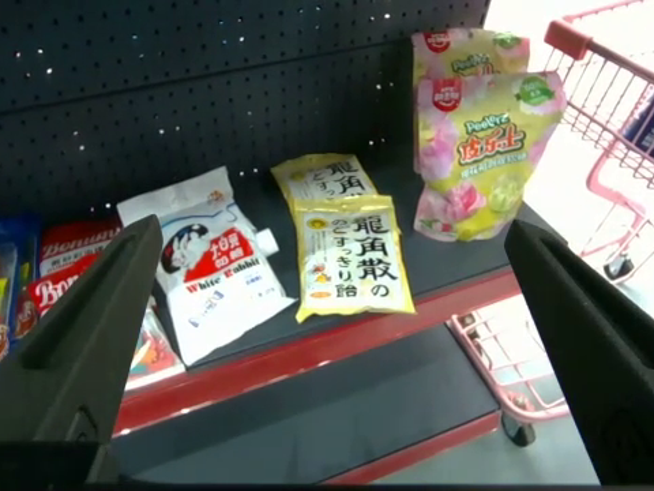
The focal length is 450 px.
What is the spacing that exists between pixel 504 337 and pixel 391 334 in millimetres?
645

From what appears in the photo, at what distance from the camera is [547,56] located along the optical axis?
665mm

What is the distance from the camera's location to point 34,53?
0.47m

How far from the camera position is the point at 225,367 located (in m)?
0.47

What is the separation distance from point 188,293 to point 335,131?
348mm

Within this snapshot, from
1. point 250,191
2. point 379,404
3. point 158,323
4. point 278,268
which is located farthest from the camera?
point 379,404

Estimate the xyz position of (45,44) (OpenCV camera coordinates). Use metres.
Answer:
(-0.300, -0.215, 0.465)

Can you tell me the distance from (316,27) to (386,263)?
1.029ft

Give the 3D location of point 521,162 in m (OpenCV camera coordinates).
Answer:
(0.233, -0.098, 0.552)

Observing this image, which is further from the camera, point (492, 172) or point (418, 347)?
point (418, 347)

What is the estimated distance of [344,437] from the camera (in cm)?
79.9

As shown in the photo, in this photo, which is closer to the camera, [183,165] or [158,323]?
[158,323]

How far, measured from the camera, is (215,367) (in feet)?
1.52

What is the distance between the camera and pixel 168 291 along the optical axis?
484mm

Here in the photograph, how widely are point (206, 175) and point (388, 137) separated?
0.31 metres

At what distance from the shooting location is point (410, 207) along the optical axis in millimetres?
639

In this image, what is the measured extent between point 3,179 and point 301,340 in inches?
16.40

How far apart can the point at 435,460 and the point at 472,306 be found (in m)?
0.46

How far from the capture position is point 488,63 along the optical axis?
0.62m

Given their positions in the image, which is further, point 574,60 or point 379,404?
point 379,404

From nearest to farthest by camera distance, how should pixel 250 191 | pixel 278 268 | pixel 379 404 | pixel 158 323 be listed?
pixel 158 323 → pixel 278 268 → pixel 250 191 → pixel 379 404

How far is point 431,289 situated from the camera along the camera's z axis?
0.55m

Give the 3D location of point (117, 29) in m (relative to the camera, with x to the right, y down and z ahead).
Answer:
(-0.230, -0.238, 0.485)
